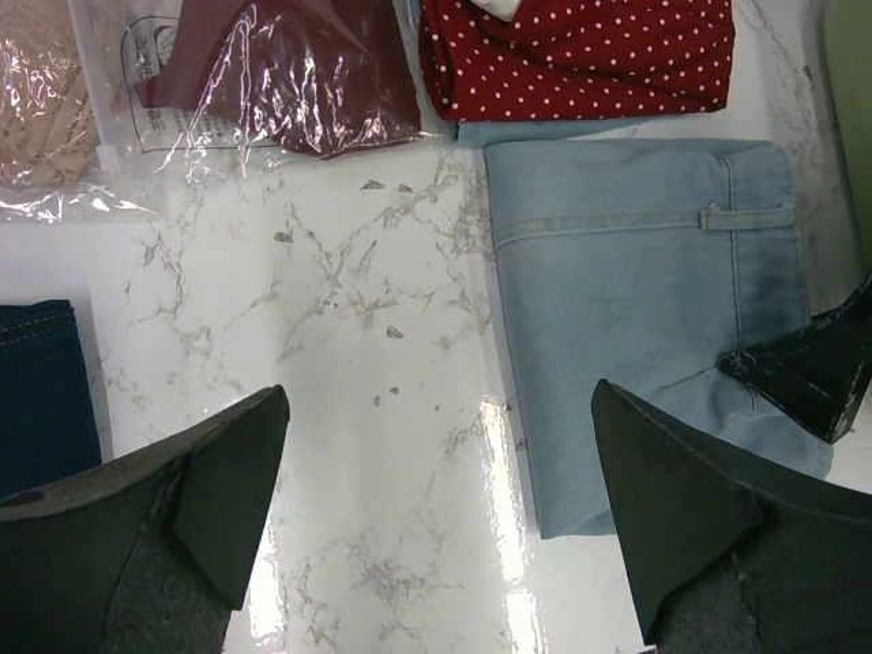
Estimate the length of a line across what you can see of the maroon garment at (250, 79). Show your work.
Real size ≈ 14.2 cm
Edge pixels: (151, 79), (412, 79)
Size in pixels = 412 − 151 = 261 px
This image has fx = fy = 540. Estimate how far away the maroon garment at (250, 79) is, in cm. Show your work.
Depth = focal length × real size ÷ size in pixels = 540 × 14.2 ÷ 261 = 29.4 cm
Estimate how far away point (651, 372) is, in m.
0.33
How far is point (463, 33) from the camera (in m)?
0.30
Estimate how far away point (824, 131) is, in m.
0.41
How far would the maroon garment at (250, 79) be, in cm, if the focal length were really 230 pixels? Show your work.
Depth = focal length × real size ÷ size in pixels = 230 × 14.2 ÷ 261 = 12.5 cm
